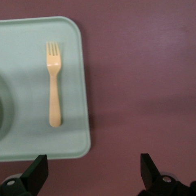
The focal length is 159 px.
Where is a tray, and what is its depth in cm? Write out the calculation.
Position in the image: (26, 139)
Edges: (25, 18), (32, 159)
Size in pixels = √((32 − 25)² + (159 − 18)²) = 141 px
Physical size ≈ 27.0 cm
Distance = focal length × physical size ÷ size in pixels = 159 × 27.0 ÷ 141 = 30.4 cm
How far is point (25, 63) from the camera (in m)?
0.280
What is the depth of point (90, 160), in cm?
33.0
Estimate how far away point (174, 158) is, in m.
0.327
